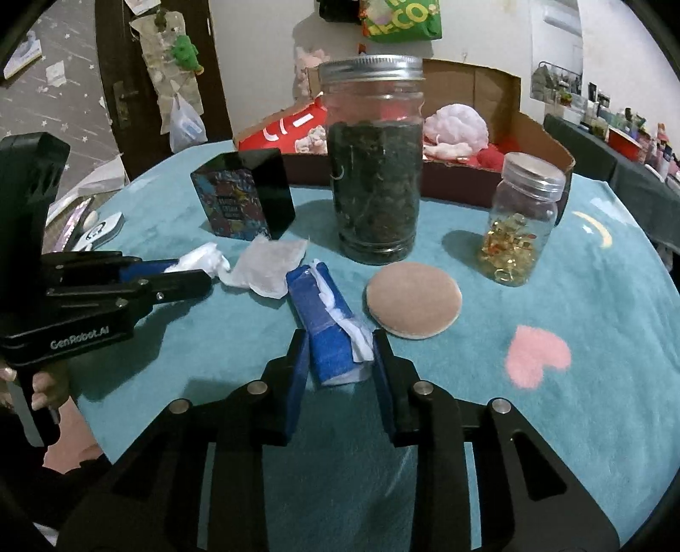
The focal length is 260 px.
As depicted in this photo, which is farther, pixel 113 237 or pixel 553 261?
pixel 113 237

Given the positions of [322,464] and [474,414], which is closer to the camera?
[474,414]

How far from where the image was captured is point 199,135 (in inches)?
42.59

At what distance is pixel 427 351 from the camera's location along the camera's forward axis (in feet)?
0.401

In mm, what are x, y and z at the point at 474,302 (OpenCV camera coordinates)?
(81, 19, 140)

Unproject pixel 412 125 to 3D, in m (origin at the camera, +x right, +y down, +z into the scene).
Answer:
(0.039, -0.075, 0.117)

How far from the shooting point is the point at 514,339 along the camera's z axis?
0.118 meters

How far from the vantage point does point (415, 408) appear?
69mm

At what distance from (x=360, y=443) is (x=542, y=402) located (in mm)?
92

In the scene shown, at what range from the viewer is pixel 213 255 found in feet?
0.517

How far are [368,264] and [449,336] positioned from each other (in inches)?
2.82

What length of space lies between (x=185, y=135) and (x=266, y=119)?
3.631 ft

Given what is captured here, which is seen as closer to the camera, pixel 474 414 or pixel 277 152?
pixel 474 414

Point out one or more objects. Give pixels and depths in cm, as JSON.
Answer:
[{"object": "blue tissue pack", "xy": [327, 322], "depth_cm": 11.8}]

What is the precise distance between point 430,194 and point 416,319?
0.143 metres

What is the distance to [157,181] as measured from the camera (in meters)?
0.399

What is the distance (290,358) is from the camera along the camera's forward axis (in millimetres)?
91

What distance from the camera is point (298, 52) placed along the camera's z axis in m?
1.013
